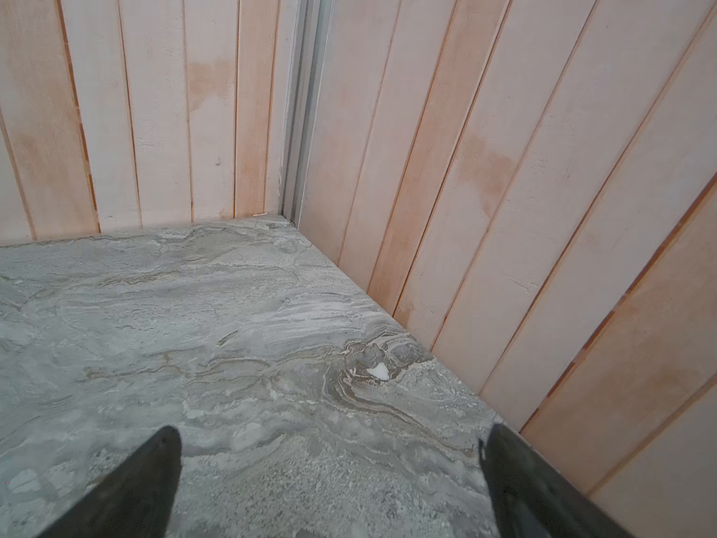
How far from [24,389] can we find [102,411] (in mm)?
58

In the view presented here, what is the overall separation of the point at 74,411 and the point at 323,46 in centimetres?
47.2

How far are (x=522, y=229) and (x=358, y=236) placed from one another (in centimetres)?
21.9

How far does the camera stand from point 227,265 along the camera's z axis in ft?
1.237

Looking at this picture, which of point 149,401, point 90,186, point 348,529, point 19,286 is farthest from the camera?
point 90,186

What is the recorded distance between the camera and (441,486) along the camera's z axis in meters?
0.230

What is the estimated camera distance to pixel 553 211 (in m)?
0.292

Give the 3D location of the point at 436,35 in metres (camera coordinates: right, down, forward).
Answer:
(0.080, -0.229, 0.333)

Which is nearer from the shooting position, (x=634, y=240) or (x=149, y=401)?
(x=149, y=401)

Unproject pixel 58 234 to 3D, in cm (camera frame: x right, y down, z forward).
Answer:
(-37.3, -4.0, 36.1)

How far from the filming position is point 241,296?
0.339 m

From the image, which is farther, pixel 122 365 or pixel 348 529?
pixel 122 365

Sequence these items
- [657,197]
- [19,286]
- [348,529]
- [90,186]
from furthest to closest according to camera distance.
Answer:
[90,186], [19,286], [657,197], [348,529]

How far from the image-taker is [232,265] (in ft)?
1.244

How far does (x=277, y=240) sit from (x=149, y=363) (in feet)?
0.797

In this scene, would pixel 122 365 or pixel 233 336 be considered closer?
pixel 122 365

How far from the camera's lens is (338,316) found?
350mm

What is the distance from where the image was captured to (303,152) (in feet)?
1.645

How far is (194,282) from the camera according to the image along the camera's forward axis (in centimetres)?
33.7

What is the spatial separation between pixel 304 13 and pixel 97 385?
0.474 meters

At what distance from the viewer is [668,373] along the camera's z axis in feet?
0.855

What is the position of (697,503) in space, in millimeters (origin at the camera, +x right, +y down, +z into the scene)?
(254, 164, 264)

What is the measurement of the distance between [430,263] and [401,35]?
0.247 metres
